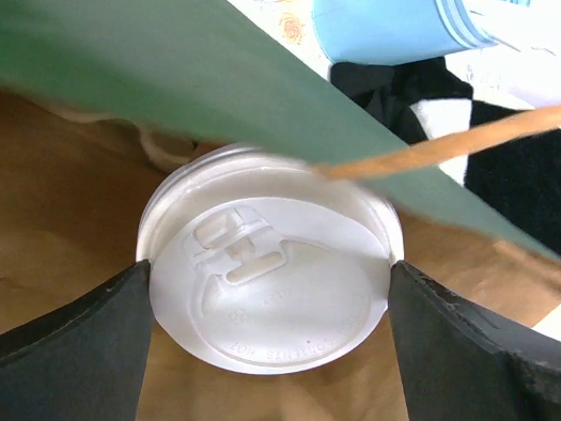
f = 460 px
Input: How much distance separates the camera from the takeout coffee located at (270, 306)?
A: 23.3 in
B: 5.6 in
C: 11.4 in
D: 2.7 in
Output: B
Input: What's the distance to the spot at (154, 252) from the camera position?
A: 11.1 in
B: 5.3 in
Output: B
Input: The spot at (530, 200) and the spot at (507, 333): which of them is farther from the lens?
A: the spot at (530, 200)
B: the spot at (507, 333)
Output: A
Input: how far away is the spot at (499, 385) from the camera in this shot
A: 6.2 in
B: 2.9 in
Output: B
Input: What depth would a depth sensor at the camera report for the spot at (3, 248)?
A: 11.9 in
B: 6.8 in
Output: B
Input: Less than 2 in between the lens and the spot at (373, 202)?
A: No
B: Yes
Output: A
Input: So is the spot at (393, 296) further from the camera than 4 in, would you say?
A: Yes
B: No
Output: A
